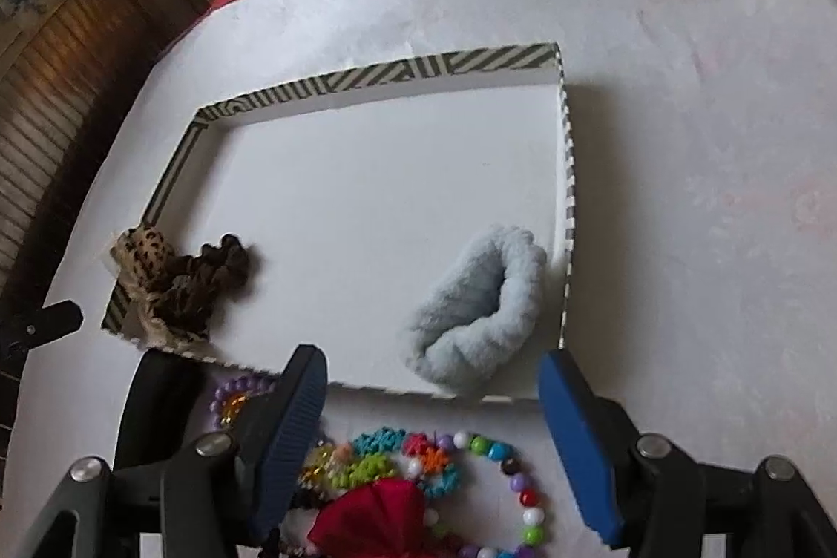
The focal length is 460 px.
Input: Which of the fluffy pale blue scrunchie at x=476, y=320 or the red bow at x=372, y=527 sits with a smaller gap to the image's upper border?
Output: the fluffy pale blue scrunchie
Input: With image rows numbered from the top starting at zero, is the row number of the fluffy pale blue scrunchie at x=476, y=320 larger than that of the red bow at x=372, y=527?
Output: no
